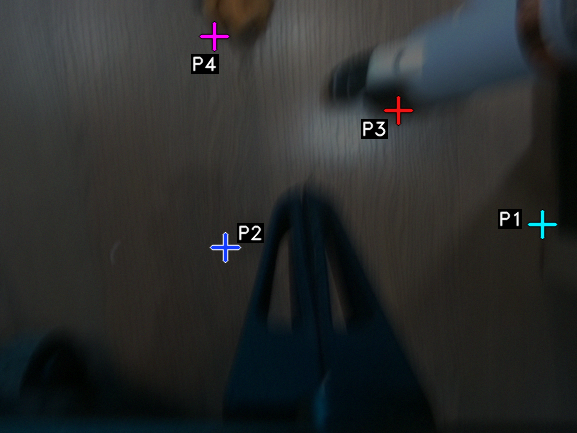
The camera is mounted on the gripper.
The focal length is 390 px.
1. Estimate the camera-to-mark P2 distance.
~51.9 cm.
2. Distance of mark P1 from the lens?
~53.8 cm.
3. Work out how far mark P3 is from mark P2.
~29.1 cm.
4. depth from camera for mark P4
~48.0 cm.
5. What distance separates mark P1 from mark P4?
~50.6 cm.
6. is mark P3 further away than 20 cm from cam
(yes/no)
Yes.
